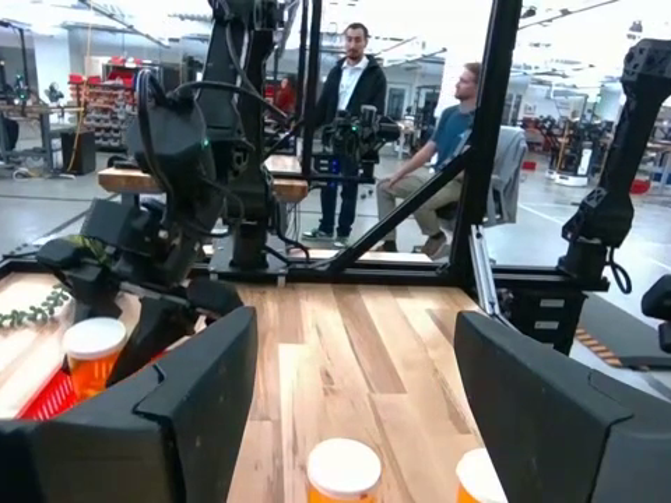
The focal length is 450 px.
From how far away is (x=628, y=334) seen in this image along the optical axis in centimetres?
296.5

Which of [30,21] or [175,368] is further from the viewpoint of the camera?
[30,21]

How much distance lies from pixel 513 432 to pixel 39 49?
5531mm

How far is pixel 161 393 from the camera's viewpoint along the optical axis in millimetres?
65

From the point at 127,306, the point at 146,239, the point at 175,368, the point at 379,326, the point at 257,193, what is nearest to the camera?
the point at 175,368

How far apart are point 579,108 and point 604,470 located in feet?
17.748

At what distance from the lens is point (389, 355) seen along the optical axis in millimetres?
546

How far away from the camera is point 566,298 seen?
831 millimetres

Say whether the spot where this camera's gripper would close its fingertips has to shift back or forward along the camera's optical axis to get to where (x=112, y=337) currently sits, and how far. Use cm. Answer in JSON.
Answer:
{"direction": "forward", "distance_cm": 22.9}

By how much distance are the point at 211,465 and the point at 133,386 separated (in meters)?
0.024

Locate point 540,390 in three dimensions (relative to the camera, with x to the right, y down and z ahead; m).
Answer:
(0.034, 0.023, 0.076)

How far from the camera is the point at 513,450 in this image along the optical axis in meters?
0.086

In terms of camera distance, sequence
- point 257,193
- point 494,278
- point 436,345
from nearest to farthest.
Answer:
point 436,345 → point 257,193 → point 494,278

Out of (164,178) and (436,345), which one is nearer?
(164,178)

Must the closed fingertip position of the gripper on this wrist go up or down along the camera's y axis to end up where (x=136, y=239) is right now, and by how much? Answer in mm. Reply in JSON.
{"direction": "up", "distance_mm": 29}

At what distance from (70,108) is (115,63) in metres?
0.668

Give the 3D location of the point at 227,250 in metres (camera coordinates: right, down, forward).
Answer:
(-0.189, -0.001, 0.785)

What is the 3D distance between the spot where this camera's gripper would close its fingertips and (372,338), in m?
0.487

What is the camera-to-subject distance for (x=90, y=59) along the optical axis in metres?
4.293

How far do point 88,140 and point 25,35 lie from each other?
1.160 meters

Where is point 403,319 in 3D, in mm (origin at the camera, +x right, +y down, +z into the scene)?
(97, 97, 652)

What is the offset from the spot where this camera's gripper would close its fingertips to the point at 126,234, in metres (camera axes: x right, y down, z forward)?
(-0.164, -0.033, 0.226)

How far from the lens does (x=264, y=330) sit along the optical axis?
0.581 m

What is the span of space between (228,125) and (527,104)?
4.942 meters

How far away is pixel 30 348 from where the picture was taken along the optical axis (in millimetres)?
487

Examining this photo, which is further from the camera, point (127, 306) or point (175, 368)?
point (127, 306)

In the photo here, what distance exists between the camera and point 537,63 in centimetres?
460.5
